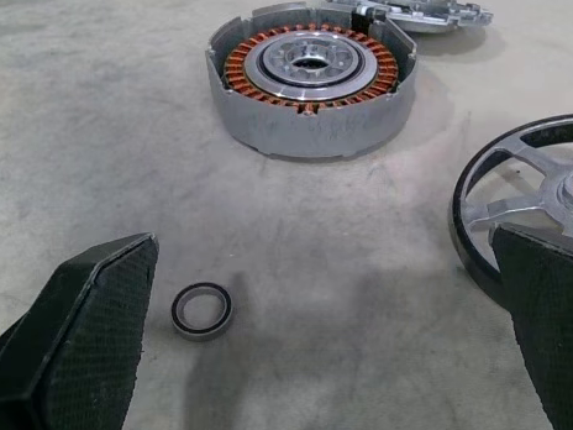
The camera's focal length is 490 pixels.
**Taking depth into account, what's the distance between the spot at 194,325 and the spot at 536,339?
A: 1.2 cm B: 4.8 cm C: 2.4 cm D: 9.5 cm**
D

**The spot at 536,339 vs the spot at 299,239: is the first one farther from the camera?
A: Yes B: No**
B

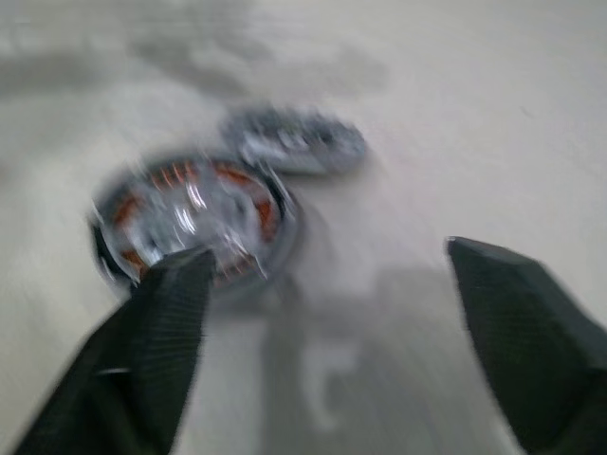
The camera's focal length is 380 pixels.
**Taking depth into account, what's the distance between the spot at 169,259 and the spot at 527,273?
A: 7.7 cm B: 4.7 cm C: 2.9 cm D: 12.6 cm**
A

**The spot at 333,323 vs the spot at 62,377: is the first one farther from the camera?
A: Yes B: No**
A

